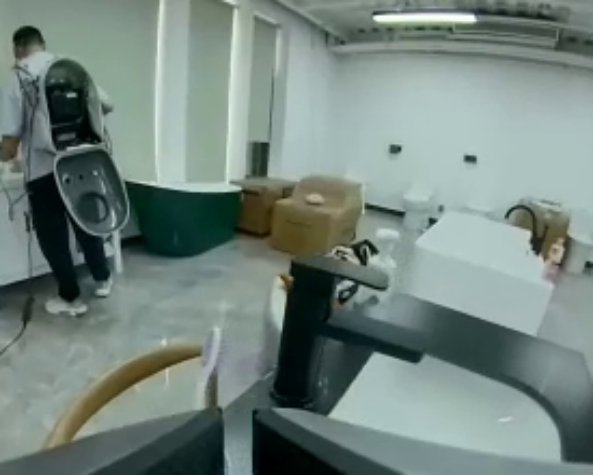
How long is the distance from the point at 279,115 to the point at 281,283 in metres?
3.225

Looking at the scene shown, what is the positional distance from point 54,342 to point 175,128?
217.3 cm

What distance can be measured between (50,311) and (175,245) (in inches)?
44.54

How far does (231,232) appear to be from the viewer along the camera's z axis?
3.064 meters

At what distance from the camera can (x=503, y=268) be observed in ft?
5.070

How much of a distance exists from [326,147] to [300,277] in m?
5.221

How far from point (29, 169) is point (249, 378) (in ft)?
5.081

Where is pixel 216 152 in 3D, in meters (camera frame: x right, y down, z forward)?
(-0.852, -0.947, 3.447)

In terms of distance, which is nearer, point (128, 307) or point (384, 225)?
point (128, 307)

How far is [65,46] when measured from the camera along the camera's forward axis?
1880 mm

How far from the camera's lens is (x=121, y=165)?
255.3 centimetres

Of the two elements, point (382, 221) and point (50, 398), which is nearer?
point (50, 398)

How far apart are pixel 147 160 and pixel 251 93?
161.5cm

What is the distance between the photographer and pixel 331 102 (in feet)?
16.947

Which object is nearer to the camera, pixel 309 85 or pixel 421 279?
pixel 421 279

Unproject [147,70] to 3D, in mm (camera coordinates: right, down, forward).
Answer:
(-1272, -1529, 2549)

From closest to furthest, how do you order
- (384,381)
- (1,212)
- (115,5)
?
(384,381) → (1,212) → (115,5)

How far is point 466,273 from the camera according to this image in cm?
158.6

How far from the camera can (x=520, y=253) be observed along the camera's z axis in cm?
185.6

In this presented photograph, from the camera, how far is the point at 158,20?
2.501 meters

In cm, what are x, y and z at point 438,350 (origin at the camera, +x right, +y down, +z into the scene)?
(24.5, 18.7, 52.8)

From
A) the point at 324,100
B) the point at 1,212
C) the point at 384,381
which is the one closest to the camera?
the point at 384,381

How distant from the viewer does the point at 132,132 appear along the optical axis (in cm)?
257.5
